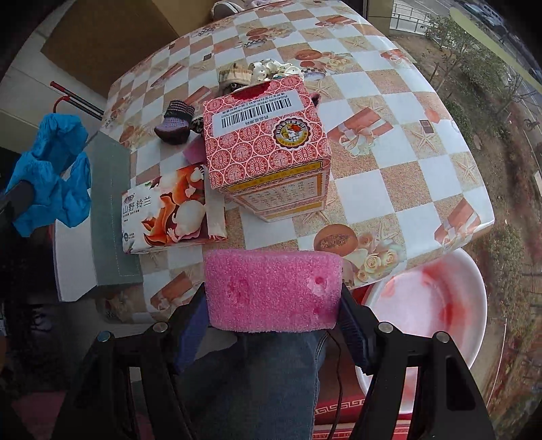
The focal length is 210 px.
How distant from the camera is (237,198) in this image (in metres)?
0.149

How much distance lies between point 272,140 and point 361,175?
17.7 cm

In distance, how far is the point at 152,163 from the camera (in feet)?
1.055

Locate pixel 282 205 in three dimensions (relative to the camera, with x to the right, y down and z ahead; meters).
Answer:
(0.008, -0.024, 0.197)

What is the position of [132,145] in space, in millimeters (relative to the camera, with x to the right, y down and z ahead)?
(-300, -183, 345)

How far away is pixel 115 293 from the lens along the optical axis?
30.5cm

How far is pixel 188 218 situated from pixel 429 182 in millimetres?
316

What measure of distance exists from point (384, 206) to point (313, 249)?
0.108 metres

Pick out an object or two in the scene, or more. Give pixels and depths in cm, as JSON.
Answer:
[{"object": "pink sponge block", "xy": [271, 288], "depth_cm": 9.8}, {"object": "checkered table", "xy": [389, 189], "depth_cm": 23.8}, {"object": "red patterned box", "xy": [267, 142], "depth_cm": 11.7}, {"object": "tissue pack", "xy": [169, 210], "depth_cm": 22.4}, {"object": "white basin", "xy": [418, 304], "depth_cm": 41.5}, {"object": "small knitted shoe", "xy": [176, 122], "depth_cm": 27.7}]

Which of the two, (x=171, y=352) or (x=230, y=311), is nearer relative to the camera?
(x=171, y=352)

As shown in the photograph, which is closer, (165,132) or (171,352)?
(171,352)

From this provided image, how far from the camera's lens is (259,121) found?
0.119 m

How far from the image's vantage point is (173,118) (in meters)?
0.274

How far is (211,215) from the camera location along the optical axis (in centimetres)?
22.4

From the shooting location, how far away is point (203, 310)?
0.306 feet

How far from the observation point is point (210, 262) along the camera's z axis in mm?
100

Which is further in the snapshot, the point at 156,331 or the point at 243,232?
the point at 243,232

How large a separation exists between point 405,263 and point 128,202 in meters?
0.381
